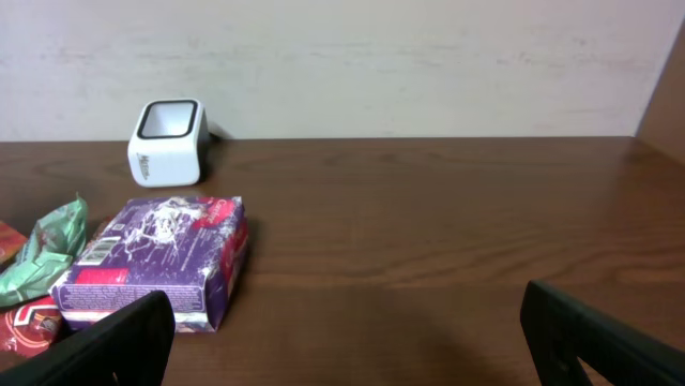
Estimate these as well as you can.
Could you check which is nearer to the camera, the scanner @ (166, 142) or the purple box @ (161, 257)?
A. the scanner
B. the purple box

B. the purple box

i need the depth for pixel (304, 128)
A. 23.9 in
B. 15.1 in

A. 23.9 in

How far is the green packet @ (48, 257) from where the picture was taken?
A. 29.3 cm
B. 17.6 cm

A. 29.3 cm

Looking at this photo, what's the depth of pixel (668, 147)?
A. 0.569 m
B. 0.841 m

A. 0.569 m

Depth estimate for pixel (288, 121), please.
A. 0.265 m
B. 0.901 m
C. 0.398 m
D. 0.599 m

D. 0.599 m

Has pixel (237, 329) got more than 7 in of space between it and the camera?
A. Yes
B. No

A. Yes

